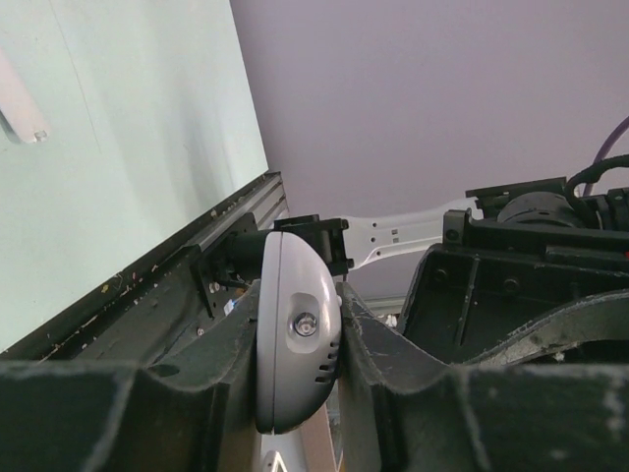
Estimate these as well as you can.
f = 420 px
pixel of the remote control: (297,344)
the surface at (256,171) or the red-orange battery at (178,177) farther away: not in frame
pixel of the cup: cup not found
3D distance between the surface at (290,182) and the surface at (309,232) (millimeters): 343
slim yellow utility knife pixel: no slim yellow utility knife in this image
